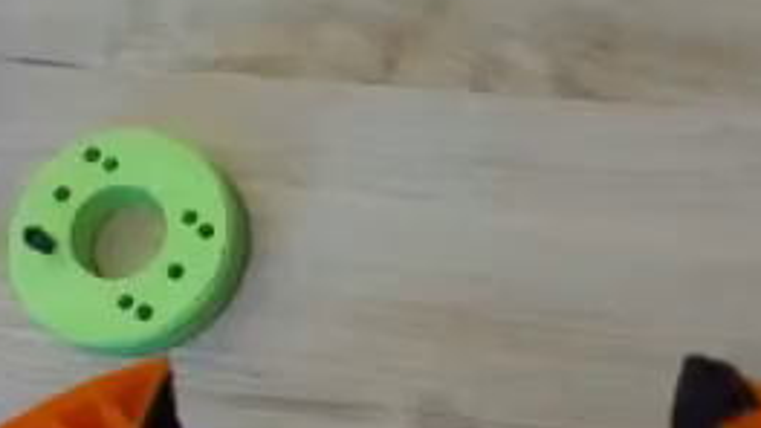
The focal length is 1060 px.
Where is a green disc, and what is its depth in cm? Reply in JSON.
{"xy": [125, 169], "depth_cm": 40.5}
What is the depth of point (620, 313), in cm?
39.1
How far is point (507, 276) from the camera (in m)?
0.399
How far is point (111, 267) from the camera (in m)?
0.413
